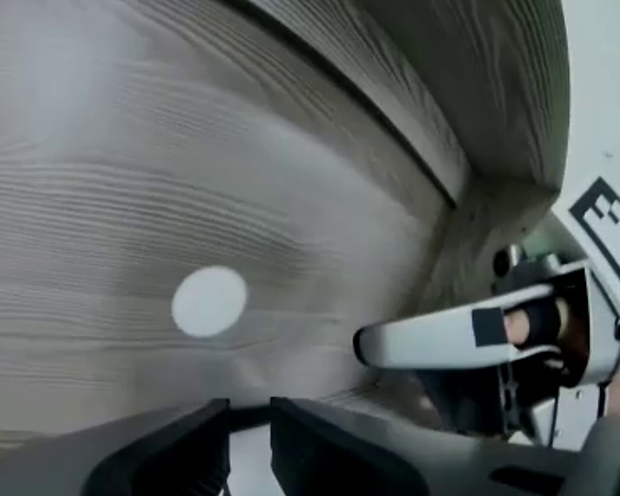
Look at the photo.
How far would I have to move to get from point (444, 209) to point (105, 73) in a straight line? Give it in inches. Answer: It comes to 14.4in.
whats closer to the camera point (105, 73) or point (252, 202) Answer: Point (105, 73) is nearer the lens.
I need to know which of point (412, 93) and point (283, 121) is farther from the camera. Answer: Point (412, 93) is deeper.
